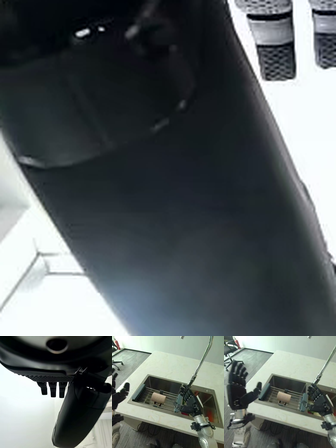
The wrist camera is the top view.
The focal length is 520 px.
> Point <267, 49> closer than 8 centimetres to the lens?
no
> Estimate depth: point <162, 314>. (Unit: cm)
7.4
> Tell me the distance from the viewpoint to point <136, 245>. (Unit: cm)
6.8
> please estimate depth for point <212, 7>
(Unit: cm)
6.1
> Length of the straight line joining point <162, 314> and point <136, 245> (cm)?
1.2
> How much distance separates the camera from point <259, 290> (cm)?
7.1
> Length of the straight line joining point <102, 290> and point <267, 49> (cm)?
10.9
